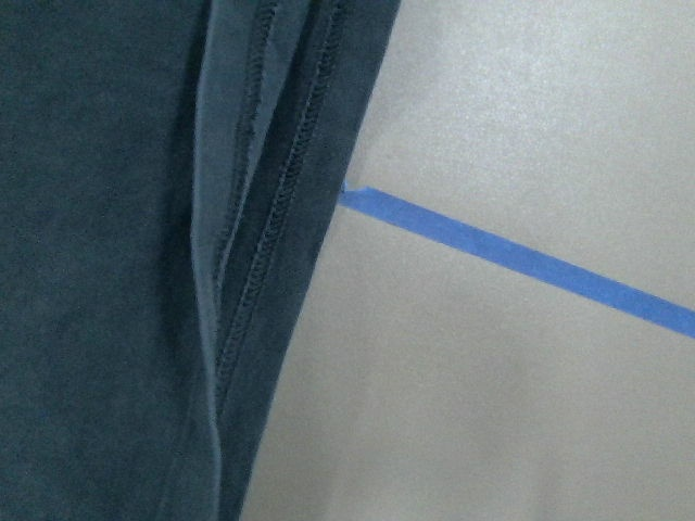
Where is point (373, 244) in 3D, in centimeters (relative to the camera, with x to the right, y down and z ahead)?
(0.9, -0.5, 18.0)

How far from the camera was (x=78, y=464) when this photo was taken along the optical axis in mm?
154

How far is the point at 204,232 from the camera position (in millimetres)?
162

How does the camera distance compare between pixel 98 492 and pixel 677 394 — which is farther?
pixel 677 394

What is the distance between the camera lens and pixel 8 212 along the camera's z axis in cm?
15.7

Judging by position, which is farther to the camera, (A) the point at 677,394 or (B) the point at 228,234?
(A) the point at 677,394

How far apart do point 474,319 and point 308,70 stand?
106 mm

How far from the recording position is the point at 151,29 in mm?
167

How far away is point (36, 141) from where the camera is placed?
0.525 ft

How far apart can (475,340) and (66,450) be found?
13.8 cm

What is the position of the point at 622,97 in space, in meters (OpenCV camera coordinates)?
(0.108, -0.064, 0.197)

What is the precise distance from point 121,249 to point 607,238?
17.4cm

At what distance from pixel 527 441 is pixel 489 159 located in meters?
0.104

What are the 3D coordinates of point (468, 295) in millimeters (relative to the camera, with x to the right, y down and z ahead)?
(44, 13, 183)

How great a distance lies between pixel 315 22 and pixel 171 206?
8.0cm

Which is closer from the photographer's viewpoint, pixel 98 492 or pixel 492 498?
pixel 98 492

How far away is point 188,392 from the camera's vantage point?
0.161 meters

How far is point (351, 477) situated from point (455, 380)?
4.9 cm

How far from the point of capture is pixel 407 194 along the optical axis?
0.183m

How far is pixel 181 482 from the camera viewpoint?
0.157m

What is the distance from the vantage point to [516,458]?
0.180 metres
